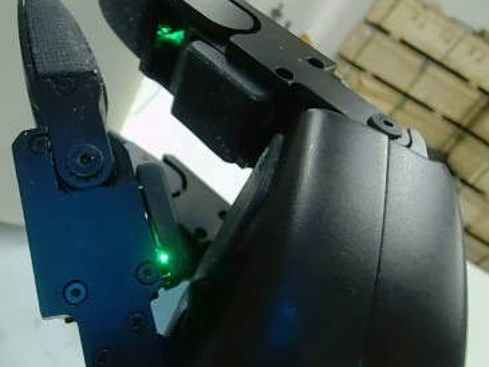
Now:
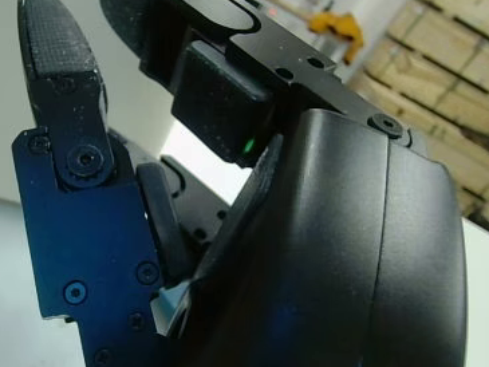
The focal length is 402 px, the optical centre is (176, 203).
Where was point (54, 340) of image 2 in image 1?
out of view
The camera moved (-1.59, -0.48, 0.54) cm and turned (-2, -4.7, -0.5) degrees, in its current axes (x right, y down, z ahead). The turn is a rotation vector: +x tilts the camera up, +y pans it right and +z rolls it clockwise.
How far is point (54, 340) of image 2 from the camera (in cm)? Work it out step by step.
Same point in image 1: out of view, so can't triangulate
Depth by eye ≈ 24.6 cm
